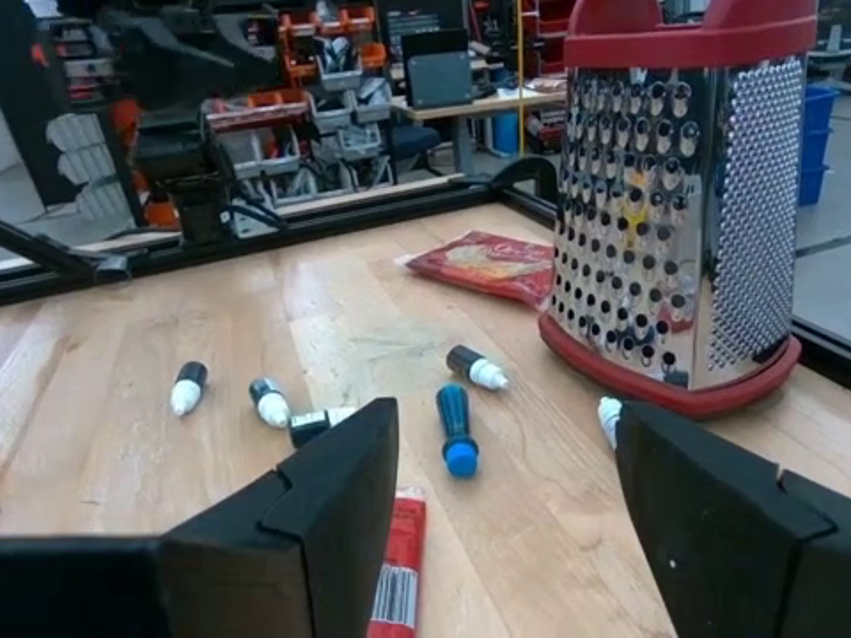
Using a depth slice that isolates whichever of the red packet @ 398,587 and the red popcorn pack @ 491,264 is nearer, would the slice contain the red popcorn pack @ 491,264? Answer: no
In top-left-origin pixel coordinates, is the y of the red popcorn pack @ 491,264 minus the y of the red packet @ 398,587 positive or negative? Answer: negative
